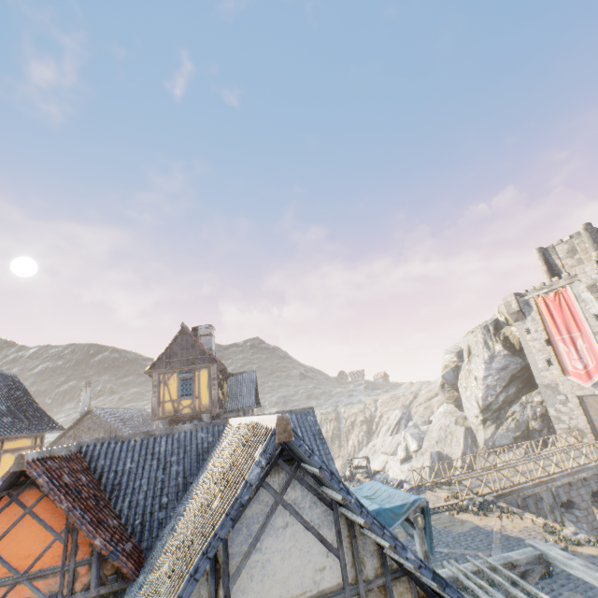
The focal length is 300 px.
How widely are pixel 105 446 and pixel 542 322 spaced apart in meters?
36.3

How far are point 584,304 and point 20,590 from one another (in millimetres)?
37466

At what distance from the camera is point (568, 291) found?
90.2 ft

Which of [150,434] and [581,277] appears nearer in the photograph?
[150,434]

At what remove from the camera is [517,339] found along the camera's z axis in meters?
34.2

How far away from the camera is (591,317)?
25969mm

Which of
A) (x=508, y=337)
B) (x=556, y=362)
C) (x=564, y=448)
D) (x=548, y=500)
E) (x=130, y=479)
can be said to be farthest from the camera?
(x=508, y=337)

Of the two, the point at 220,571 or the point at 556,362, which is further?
the point at 556,362

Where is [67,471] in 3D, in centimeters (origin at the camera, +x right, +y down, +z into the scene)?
(-577, 430, 746)

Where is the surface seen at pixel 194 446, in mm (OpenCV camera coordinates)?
(-3378, 4772, 9695)

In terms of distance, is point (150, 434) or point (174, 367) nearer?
point (150, 434)

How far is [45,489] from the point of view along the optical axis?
625 cm

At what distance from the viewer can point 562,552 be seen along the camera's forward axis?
602cm

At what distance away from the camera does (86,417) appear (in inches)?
1053

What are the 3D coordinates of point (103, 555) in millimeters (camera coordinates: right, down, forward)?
(-4386, 5747, 6699)

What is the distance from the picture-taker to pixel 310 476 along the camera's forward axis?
4.52m

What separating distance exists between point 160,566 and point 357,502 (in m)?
3.77

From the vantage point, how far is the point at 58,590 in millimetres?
6316

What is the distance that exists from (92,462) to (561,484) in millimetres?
26009

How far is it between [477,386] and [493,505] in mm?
23743

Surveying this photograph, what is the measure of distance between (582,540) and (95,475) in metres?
18.0

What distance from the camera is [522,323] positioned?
3155 centimetres

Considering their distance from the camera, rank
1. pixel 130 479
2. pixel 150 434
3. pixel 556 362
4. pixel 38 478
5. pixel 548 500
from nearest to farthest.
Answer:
pixel 38 478
pixel 130 479
pixel 150 434
pixel 548 500
pixel 556 362
